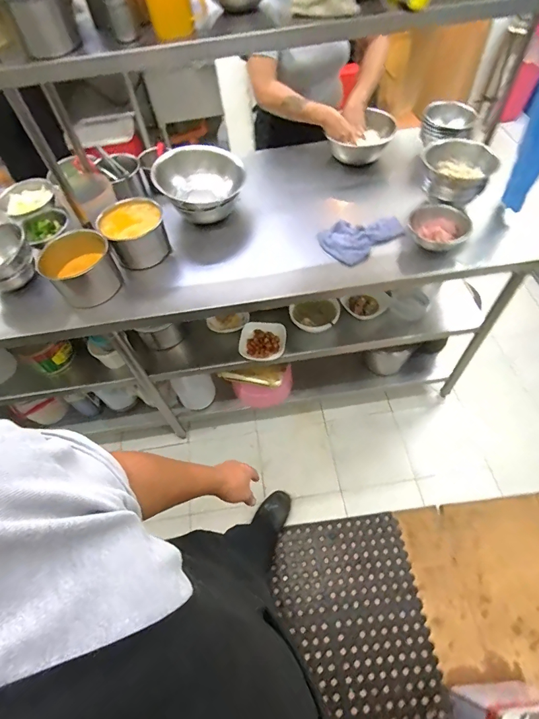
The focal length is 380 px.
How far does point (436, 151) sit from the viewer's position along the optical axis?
110.4 cm

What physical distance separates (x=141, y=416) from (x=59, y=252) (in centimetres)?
81.7

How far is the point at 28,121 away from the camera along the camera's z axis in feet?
3.245

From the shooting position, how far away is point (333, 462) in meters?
1.713

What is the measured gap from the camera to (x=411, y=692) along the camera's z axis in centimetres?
122.9

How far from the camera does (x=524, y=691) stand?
1.207 metres

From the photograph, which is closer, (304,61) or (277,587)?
(304,61)

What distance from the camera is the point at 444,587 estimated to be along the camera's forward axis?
4.584 feet

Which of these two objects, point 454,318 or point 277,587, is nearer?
point 277,587

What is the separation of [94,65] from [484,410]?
1757mm

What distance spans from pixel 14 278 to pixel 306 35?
3.022ft

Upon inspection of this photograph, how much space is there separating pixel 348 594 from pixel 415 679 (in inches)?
11.93

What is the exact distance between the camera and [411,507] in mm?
1536

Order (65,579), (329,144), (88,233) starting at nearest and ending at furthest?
1. (65,579)
2. (88,233)
3. (329,144)

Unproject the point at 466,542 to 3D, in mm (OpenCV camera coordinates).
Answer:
(763, 709, 1486)

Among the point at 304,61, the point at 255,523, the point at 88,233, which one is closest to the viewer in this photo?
the point at 88,233

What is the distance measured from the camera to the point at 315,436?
1804 mm

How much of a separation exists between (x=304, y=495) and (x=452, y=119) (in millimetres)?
1450

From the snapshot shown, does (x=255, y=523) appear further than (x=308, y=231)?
Yes

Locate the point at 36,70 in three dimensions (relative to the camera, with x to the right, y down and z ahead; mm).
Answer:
(-439, -545, 724)

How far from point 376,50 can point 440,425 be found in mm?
1434

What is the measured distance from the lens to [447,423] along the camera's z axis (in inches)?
66.72

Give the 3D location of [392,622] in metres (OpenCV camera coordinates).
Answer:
(0.425, 0.912, 1.334)
